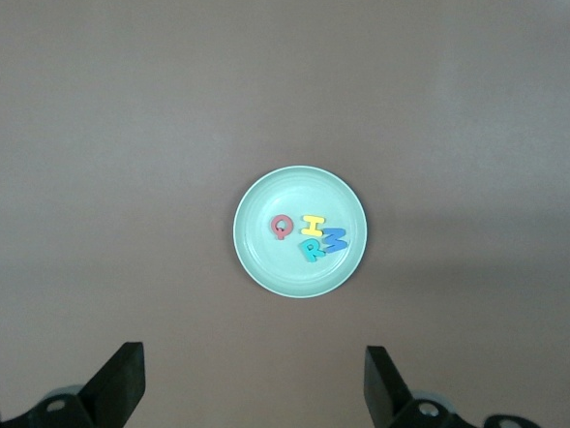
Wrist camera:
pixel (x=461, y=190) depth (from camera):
57 centimeters
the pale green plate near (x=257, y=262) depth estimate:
58 centimeters
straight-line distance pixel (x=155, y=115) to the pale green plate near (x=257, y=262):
28 centimeters
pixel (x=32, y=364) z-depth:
62 centimeters
